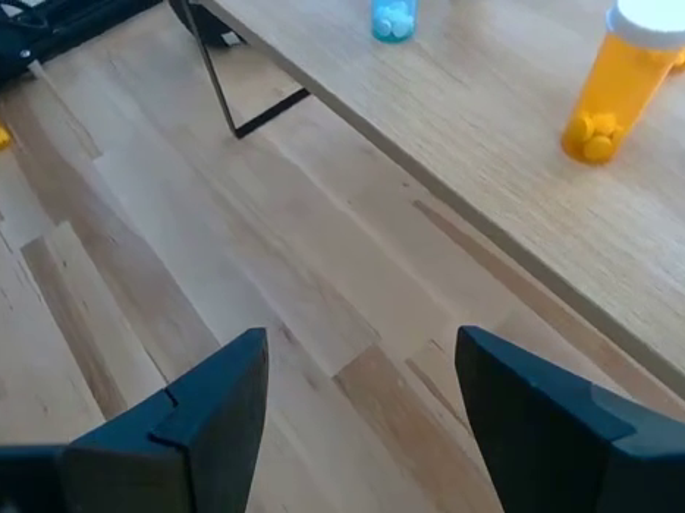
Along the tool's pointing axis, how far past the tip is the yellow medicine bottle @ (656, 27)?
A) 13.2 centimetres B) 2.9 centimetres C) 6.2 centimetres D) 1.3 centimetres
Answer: C
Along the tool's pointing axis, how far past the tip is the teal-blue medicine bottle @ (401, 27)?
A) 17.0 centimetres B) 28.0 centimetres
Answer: A
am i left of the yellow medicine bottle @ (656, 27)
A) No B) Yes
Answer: B
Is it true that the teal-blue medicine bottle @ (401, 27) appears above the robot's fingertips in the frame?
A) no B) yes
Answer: B
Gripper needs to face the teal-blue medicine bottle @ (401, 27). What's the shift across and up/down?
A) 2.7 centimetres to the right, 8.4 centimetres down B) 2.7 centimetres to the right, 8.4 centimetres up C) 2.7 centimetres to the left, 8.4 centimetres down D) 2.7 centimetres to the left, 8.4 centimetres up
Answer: B
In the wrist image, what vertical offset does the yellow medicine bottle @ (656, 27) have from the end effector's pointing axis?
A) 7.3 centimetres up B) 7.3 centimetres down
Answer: A
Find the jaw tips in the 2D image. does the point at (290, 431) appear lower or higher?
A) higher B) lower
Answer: B
